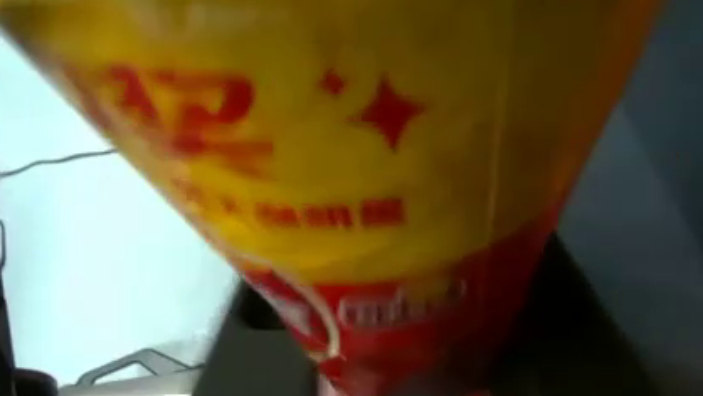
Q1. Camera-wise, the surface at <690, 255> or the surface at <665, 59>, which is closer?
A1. the surface at <690, 255>

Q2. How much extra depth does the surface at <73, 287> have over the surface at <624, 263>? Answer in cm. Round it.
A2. 98 centimetres

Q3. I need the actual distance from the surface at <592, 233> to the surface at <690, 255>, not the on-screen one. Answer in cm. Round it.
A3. 4 centimetres

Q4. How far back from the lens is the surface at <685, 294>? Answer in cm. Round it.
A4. 20 centimetres

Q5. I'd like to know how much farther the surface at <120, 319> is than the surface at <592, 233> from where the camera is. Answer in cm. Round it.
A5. 91 centimetres

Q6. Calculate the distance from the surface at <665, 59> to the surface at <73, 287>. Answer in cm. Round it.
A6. 122 centimetres

